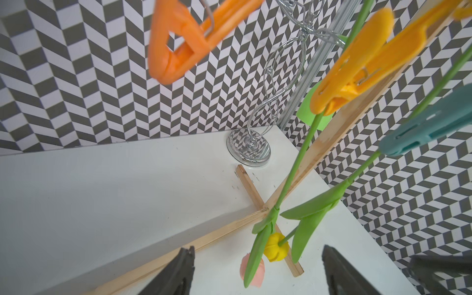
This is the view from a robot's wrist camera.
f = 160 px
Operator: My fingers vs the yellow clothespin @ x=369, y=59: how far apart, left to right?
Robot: 5.8 centimeters right
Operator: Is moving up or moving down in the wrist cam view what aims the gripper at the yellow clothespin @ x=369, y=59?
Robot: Up
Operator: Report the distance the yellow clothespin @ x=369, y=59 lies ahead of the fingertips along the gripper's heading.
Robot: Roughly 3.0 centimeters
